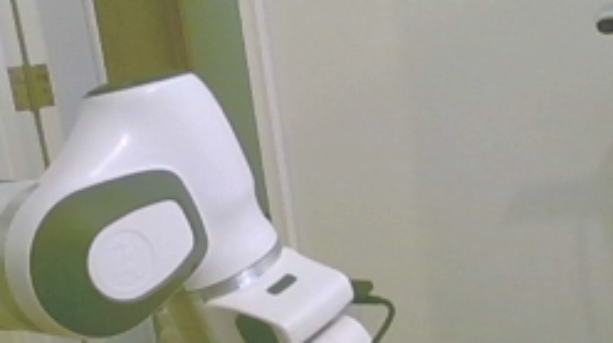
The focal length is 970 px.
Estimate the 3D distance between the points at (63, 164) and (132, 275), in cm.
8.0
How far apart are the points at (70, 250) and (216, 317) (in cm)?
11.9
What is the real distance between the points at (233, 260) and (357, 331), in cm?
9.0
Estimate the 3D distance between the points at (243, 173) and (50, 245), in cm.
13.7
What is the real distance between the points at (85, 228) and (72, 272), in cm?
2.5
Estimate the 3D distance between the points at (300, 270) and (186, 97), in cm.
13.2
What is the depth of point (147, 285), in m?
0.55
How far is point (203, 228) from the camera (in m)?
0.58
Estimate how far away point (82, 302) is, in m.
0.53
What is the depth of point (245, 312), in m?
0.61
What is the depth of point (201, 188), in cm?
58.9
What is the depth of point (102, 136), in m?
0.56
